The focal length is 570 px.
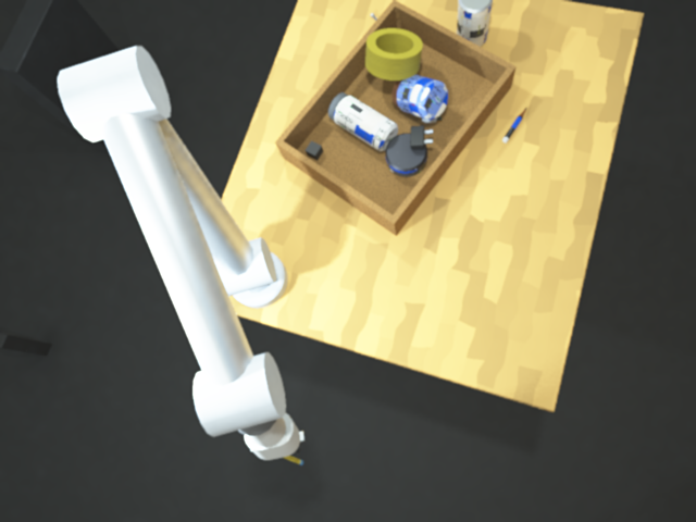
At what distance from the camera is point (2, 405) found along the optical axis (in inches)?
81.27

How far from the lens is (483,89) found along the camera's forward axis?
119.1 cm

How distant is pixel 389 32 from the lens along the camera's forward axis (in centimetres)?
115.0

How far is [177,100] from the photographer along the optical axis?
2.312 meters

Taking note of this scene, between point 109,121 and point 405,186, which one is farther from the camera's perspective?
point 405,186

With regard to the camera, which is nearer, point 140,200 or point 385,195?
point 140,200

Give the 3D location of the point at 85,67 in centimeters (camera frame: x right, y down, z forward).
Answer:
(-29.9, -22.0, 64.6)

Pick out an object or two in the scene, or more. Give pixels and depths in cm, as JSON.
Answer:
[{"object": "plug", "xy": [419, 137], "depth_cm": 112.1}, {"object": "jar", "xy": [421, 97], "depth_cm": 109.6}]

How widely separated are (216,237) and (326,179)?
30.1 centimetres

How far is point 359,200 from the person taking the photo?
1087mm

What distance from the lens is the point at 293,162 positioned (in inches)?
46.74

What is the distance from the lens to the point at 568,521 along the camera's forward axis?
1.713 metres

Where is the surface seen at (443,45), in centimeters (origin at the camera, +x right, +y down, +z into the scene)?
(20.0, -45.4, 119.5)

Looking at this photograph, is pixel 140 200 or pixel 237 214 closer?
pixel 140 200

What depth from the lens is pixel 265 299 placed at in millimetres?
1100

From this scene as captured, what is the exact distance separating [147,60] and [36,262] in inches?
71.81

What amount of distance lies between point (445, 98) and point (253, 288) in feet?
1.740

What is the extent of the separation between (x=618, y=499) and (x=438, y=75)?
136.9 centimetres
